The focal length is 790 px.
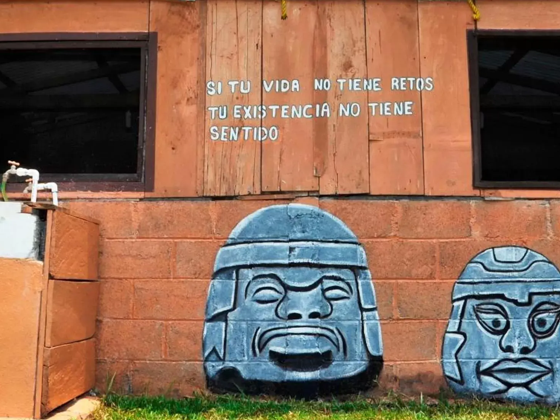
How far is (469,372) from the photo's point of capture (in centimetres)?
540

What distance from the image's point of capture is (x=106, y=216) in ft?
18.2

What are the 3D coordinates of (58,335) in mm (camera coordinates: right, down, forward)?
(-1294, 731, 4715)

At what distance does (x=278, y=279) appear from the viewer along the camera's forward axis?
5450mm

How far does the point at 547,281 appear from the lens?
5.43 metres

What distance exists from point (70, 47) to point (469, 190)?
10.0 ft

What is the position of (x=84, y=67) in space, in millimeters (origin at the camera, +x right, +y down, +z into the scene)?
(-1944, -1419, 7883)

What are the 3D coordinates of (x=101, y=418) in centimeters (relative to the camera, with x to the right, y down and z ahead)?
(-106, 124, 483)

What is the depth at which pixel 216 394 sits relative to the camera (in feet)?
17.8

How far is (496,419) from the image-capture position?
194 inches

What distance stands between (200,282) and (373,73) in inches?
75.6

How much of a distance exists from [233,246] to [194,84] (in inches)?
47.0

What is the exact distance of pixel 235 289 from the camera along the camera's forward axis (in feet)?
18.0

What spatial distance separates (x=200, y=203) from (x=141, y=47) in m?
1.24

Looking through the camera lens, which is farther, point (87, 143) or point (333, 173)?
point (87, 143)

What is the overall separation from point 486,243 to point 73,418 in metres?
2.90

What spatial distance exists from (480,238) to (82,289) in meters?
2.69

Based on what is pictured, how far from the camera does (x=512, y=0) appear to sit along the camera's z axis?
5.69 metres

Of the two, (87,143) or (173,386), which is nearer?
(173,386)

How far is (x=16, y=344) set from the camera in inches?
177
